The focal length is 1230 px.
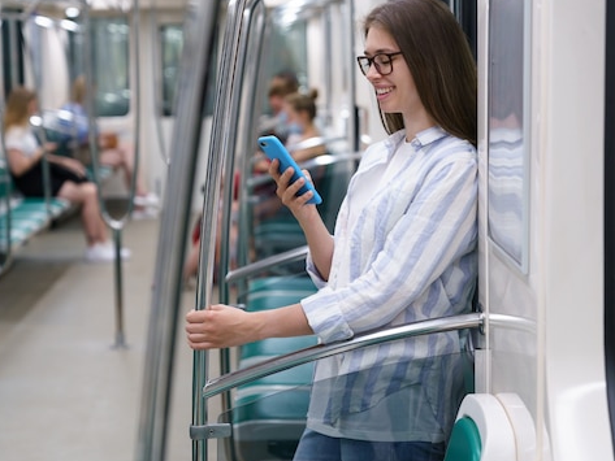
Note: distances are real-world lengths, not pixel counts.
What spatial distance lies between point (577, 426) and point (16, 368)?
15.3 ft

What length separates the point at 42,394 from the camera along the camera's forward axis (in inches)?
218

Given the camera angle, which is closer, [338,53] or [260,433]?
[260,433]

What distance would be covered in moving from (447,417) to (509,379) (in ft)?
0.86

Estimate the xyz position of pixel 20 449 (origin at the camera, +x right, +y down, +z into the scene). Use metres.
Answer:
(-1.11, 0.85, 4.72)

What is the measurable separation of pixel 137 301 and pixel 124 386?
2061mm

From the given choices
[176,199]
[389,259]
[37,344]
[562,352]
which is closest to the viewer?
[176,199]

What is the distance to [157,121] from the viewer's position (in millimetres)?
8624

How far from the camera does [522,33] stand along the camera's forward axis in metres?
1.83

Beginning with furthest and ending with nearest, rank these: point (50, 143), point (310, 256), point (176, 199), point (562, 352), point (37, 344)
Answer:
point (50, 143)
point (37, 344)
point (310, 256)
point (562, 352)
point (176, 199)

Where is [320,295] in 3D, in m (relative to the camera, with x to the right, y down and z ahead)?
(0.02, 0.11, 2.15)

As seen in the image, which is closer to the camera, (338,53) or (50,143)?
(338,53)

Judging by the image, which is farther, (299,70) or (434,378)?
(299,70)

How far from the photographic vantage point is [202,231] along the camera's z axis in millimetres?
2232

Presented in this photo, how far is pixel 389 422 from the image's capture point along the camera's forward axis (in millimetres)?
2210

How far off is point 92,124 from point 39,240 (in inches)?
163

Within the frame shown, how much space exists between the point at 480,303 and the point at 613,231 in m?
0.50

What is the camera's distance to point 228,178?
3.21 meters

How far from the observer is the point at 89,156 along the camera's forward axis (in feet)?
38.6

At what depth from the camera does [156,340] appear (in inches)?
41.0

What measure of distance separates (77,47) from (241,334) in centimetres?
1053

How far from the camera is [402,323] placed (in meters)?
2.17

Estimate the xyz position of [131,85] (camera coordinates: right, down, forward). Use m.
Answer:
(-1.88, -1.56, 13.13)
